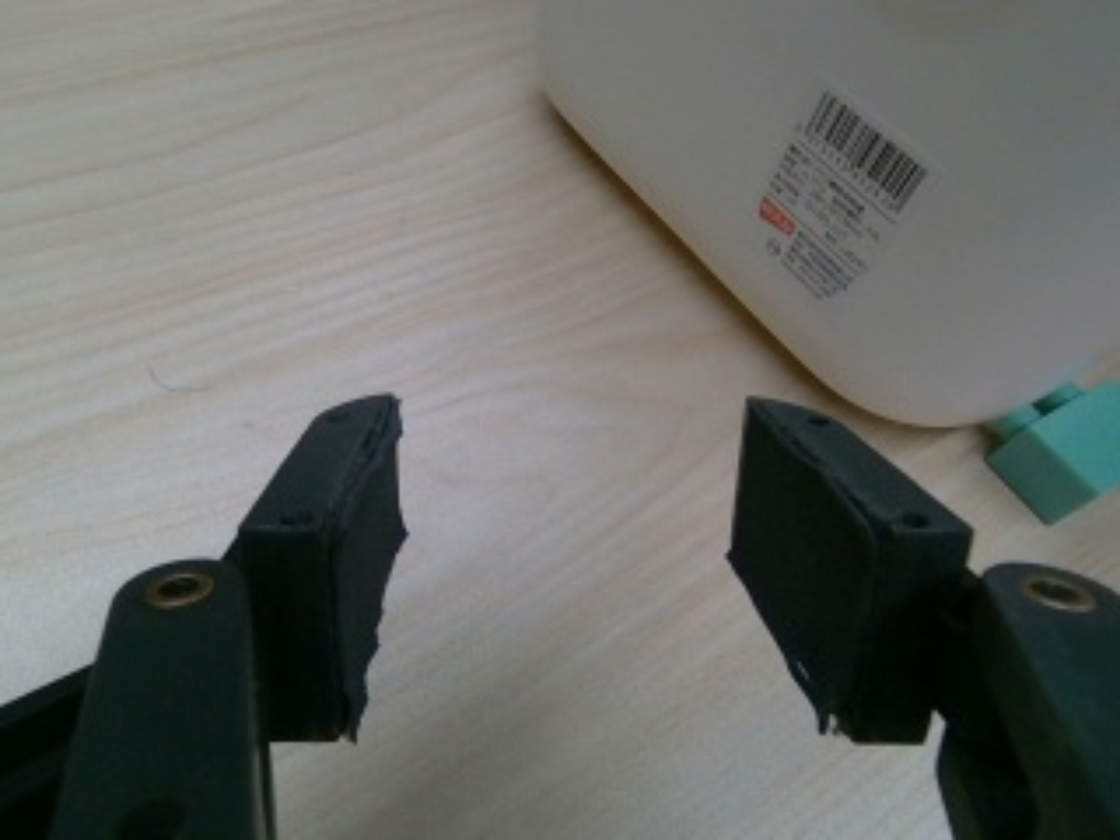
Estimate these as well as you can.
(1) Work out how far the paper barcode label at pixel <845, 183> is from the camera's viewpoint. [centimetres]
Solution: About 14.1 cm.
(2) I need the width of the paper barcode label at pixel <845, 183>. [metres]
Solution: Approximately 0.027 m.
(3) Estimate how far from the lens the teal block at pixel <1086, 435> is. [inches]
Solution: Looks like 6.5 in.
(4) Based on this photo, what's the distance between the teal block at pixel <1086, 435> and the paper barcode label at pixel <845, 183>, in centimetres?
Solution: Best guess: 8.2 cm.
